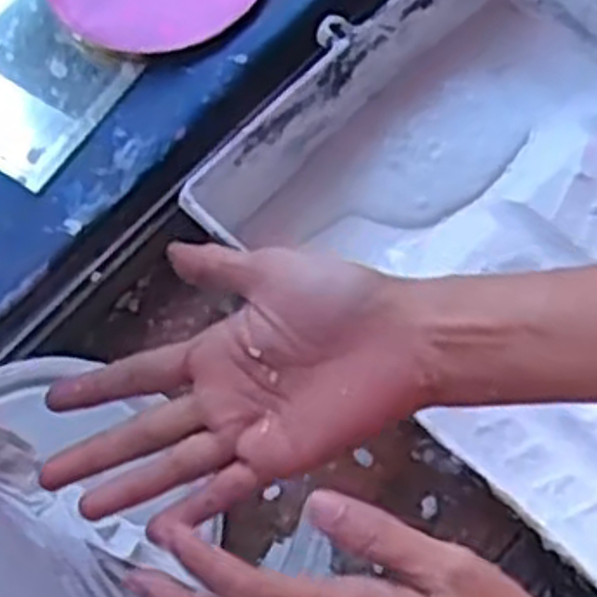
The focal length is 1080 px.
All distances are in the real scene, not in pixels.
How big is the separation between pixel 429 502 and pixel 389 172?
0.685 feet

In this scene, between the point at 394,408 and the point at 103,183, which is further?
the point at 103,183

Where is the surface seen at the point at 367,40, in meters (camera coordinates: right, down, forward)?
(0.042, -0.159, 0.666)

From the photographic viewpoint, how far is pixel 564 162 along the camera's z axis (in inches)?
26.56

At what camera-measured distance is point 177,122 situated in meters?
0.652

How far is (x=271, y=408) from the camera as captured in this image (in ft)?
1.464

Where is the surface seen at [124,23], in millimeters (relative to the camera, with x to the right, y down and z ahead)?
(-113, -179, 703)

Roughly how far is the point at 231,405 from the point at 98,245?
0.223 metres

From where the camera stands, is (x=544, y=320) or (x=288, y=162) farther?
(x=288, y=162)

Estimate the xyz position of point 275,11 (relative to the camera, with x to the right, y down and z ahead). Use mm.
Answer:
(-15, -179, 675)

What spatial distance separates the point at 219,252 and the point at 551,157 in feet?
1.001

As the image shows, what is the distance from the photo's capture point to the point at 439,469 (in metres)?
0.629

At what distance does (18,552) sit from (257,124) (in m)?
0.282

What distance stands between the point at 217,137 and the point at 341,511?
31.7 centimetres

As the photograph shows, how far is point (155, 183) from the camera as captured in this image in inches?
25.39

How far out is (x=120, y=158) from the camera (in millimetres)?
653

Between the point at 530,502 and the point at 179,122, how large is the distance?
0.301m

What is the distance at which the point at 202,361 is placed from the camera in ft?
1.483

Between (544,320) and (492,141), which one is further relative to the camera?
(492,141)

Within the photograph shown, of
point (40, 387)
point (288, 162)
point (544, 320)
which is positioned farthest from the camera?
point (288, 162)

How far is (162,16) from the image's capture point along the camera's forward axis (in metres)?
0.710

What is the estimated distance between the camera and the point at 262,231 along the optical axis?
0.677 metres

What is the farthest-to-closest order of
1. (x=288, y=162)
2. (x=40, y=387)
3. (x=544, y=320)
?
(x=288, y=162)
(x=40, y=387)
(x=544, y=320)
